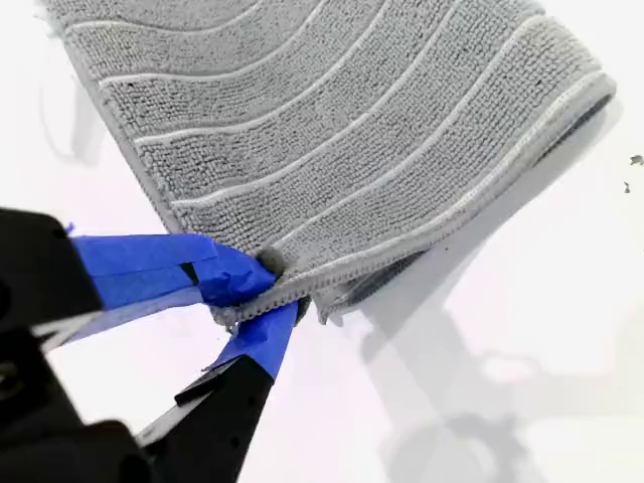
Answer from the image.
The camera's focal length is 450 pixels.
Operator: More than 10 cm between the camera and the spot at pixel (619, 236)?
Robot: yes
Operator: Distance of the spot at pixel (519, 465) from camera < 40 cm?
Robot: yes
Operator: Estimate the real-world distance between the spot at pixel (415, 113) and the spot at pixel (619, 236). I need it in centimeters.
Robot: 8.0 cm
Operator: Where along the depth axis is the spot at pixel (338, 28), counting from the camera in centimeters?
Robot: 18.8 cm
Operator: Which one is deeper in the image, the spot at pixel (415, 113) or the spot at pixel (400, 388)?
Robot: the spot at pixel (400, 388)
